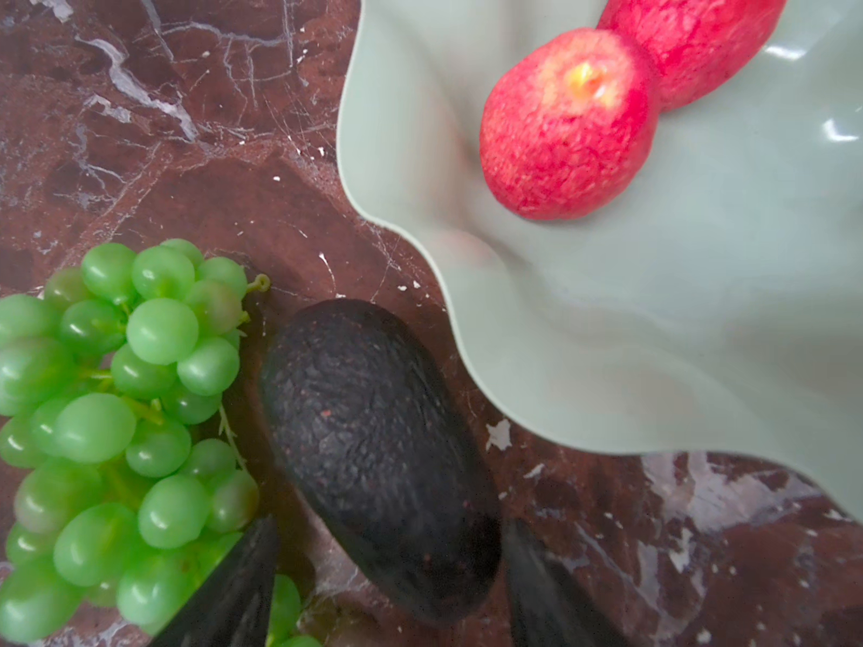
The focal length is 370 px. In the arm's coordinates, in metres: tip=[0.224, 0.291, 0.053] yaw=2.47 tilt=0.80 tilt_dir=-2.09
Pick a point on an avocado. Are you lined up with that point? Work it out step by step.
Avocado: at (372, 437)
Spot straight below the gripper: (380, 533)
Gap right in the image ≈ 0.000 m
Gap up in the image ≈ 0.023 m
Image right, in the arm's axes = (cos(yaw), sin(yaw)) = (cos(2.47), sin(2.47)) = (-0.783, 0.622)
Image up, in the arm's axes = (-sin(yaw), cos(yaw)) = (-0.622, -0.783)
Move = gap right * image right + gap up * image up = 0.000 * (-0.783, 0.622) + 0.023 * (-0.622, -0.783) = (-0.014, -0.018) m
Goal = tip + move = (0.224, 0.291) + (-0.014, -0.018) = (0.210, 0.273) m
Distance to move = sqrt((-0.014)^2 + (-0.018)^2) = 0.023 m
Lined up (within 0.02 m)? 0.023 >= 0.02, so no
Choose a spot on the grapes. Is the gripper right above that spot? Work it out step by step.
Grapes: at (115, 419)
Spot straight below the gripper: (380, 533)
Gap right in the image ≈ -0.074 m
Gap up in the image ≈ 0.028 m
Image right, in the arm's axes = (cos(yaw), sin(yaw)) = (cos(2.47), sin(2.47)) = (-0.783, 0.622)
Image up, in the arm's axes = (-sin(yaw), cos(yaw)) = (-0.622, -0.783)
Move = gap right * image right + gap up * image up = -0.074 * (-0.783, 0.622) + 0.028 * (-0.622, -0.783) = (0.041, -0.068) m
Goal = tip + move = (0.224, 0.291) + (0.041, -0.068) = (0.265, 0.223) m
Distance to move = sqrt(0.041^2 + (-0.068)^2) = 0.079 m
Lined up (within 0.02 m)? 0.079 >= 0.02, so no
